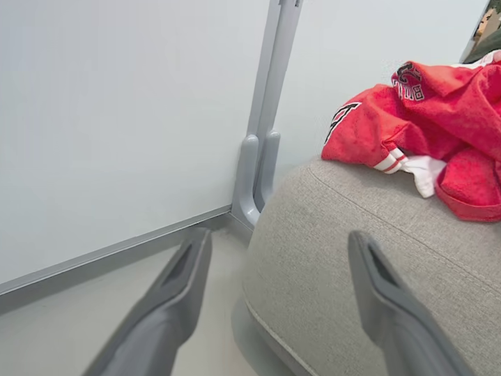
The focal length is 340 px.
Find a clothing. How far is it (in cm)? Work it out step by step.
Location: (471, 142)
Edge pixels: (459, 218), (497, 59)
Apparent size = √((497 − 459)² + (218 − 59)²) = 163 px
Real size ≈ 15.6 cm
Depth = focal length × real size ÷ apparent size = 340 × 15.6 ÷ 163 = 32.5 cm
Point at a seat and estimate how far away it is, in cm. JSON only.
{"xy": [486, 317], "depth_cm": 27.9}
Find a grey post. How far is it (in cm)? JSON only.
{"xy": [258, 155], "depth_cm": 72.3}
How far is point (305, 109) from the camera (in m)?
0.758
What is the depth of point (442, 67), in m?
0.353
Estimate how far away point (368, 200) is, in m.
0.355
